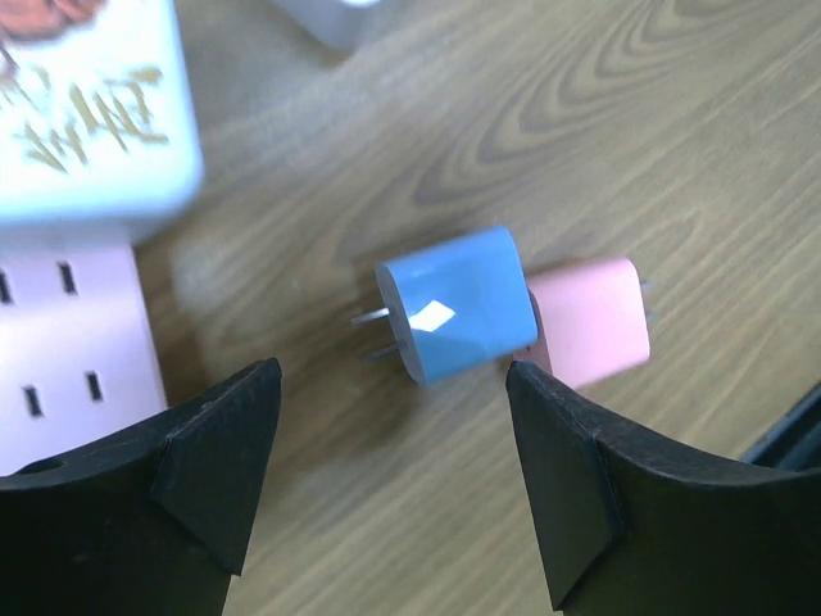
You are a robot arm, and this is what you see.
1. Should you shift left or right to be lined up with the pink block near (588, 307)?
Right
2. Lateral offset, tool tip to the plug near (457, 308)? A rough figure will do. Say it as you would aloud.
Right: two centimetres
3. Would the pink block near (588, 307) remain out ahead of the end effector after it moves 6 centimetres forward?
Nope
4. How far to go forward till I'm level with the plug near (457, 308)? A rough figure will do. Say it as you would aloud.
Two centimetres
